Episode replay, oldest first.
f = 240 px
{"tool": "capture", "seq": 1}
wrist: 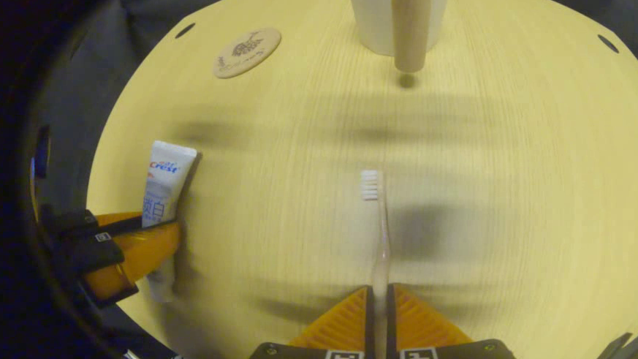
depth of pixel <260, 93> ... 21 cm
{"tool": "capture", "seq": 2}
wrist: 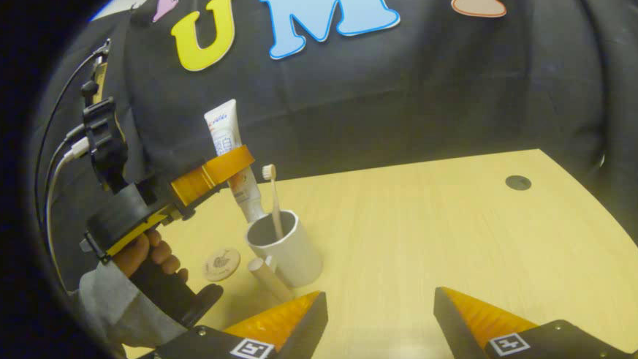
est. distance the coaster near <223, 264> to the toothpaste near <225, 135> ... 28 cm
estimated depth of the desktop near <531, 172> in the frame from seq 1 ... 12 cm
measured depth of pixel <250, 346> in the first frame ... 15 cm
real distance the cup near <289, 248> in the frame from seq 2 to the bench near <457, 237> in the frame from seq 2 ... 23 cm
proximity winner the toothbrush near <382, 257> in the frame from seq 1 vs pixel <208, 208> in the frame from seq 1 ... The toothbrush near <382, 257> in the frame from seq 1
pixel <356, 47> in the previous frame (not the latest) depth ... 19 cm
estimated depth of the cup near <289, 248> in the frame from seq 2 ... 27 cm
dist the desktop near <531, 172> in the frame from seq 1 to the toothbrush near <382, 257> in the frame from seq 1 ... 13 cm
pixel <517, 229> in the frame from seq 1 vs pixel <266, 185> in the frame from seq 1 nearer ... Pixel <517, 229> in the frame from seq 1
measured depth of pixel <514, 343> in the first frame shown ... 9 cm
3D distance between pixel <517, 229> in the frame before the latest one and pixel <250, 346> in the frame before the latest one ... 24 cm
